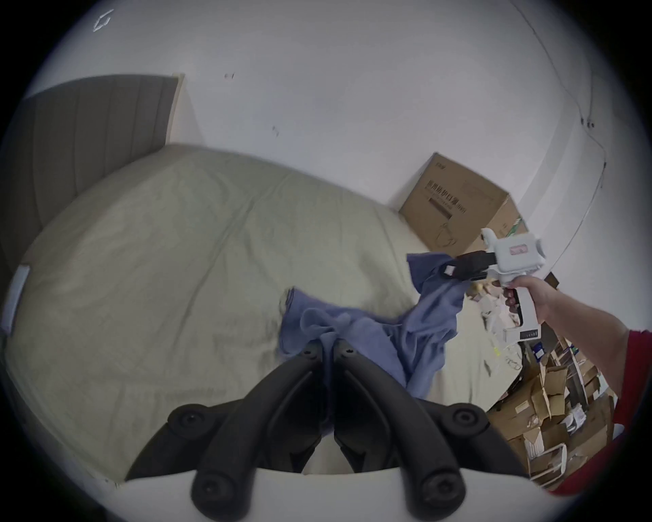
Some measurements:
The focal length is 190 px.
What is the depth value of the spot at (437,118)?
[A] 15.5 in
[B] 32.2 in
[B] 32.2 in
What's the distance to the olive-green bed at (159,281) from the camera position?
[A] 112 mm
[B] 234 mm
[B] 234 mm
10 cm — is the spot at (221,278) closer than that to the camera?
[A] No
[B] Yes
[A] No
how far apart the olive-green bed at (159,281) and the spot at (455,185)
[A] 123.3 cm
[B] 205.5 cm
[A] 123.3 cm
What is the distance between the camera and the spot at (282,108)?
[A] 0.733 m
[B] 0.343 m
[A] 0.733 m
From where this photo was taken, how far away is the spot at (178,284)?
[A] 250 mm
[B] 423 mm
[A] 250 mm
